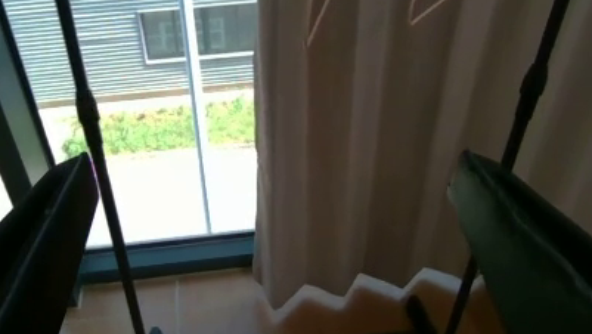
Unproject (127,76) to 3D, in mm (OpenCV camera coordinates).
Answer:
(-445, -240, 1240)

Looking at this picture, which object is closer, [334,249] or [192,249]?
[334,249]

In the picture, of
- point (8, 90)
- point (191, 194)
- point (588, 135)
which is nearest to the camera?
point (8, 90)

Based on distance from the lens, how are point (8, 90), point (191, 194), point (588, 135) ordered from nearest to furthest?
1. point (8, 90)
2. point (588, 135)
3. point (191, 194)

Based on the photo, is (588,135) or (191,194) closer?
(588,135)

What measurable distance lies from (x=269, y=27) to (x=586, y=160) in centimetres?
88.2

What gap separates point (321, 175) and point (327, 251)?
26.1 centimetres

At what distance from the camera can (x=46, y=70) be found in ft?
3.917

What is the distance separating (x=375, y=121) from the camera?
1.162 m

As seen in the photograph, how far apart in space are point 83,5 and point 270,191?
63.5cm

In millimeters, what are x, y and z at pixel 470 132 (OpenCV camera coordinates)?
(430, -85, 1268)

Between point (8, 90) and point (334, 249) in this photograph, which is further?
point (334, 249)

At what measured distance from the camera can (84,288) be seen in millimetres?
1516

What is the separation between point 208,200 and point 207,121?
0.281 m

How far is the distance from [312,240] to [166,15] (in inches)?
27.65

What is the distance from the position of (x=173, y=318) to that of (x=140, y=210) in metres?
0.352

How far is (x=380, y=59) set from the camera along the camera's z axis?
106.2cm

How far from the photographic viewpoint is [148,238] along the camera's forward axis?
1560mm

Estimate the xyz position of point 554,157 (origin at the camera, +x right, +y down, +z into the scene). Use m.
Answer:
(0.654, -0.023, 1.314)

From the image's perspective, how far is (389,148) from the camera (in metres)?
1.234

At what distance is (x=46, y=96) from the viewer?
123.1 centimetres

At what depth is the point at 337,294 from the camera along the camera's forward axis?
1.447 meters

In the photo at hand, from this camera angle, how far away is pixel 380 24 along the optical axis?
39.96 inches
